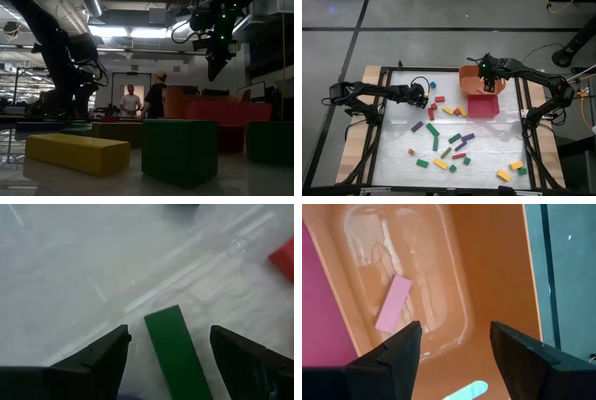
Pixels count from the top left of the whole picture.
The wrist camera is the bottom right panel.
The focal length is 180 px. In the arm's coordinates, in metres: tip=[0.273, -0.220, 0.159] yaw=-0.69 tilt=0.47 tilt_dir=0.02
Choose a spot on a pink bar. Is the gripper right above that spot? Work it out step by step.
Pink bar: at (393, 304)
Where the gripper would land: (403, 307)
Gap right in the picture ≈ -0.016 m
Gap up in the picture ≈ 0.006 m
Picture right, in the arm's axes = (cos(yaw), sin(yaw)) = (cos(-0.69), sin(-0.69)) = (0.771, -0.637)
Picture up, in the arm's axes = (-sin(yaw), cos(yaw)) = (0.637, 0.771)
Move = gap right · picture right + gap up · picture up = -0.016 · (0.771, -0.637) + 0.006 · (0.637, 0.771) = (-0.009, 0.015) m
Goal = tip + move = (0.273, -0.220) + (-0.009, 0.015) = (0.264, -0.205) m
Distance to move = √((-0.009)² + 0.015²) = 0.017 m
Lined up (within 0.02 m)? 0.017 < 0.02, so yes
